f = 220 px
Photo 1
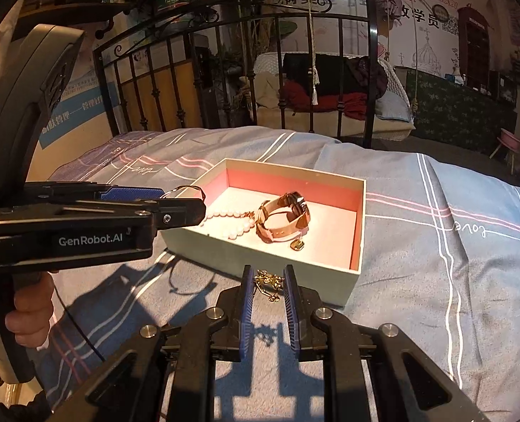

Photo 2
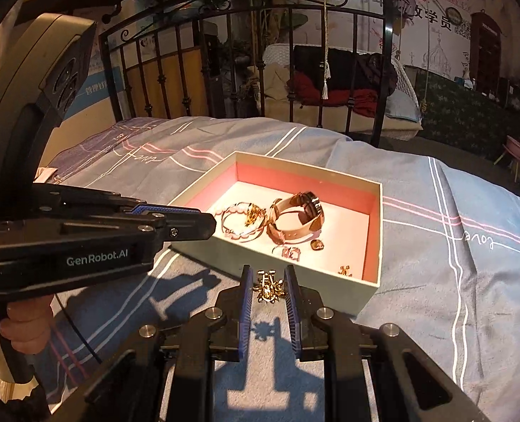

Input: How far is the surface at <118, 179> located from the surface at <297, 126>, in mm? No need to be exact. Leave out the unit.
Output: 388
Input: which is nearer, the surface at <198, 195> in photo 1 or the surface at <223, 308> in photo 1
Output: surface at <223, 308> in photo 1
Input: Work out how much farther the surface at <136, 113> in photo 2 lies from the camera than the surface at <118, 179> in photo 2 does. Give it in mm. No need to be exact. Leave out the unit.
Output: 565
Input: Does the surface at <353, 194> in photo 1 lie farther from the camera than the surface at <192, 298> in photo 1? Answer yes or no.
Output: Yes
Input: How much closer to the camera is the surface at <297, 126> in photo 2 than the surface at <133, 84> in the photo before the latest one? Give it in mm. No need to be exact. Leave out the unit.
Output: 335
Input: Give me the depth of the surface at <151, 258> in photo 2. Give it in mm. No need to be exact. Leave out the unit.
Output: 81
